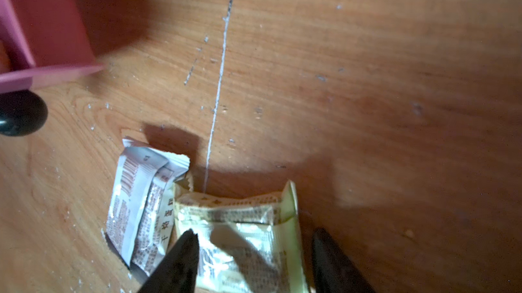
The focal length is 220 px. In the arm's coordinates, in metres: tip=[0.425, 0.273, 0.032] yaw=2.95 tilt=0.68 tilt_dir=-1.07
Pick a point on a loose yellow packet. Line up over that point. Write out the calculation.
Loose yellow packet: at (242, 250)
Going straight down, the gripper lands at: (255, 241)
Error right in the picture ~ -0.004 m
Error up in the picture ~ -0.002 m
Picture right, in the arm's axes = (cos(yaw), sin(yaw)) = (cos(2.95), sin(2.95)) = (-0.982, 0.190)
Picture up, in the arm's axes = (-sin(yaw), cos(yaw)) = (-0.190, -0.982)
Move = error right * picture right + error up * picture up = -0.004 * (-0.982, 0.190) + (-0.002) * (-0.190, -0.982) = (0.004, 0.001) m
New position = tip + move = (0.425, 0.273) + (0.004, 0.001) = (0.429, 0.274) m
Length of the move = sqrt(0.004**2 + 0.001**2) = 0.004 m
Lined up before the move (within 0.02 m)? 0.004 < 0.02, so yes
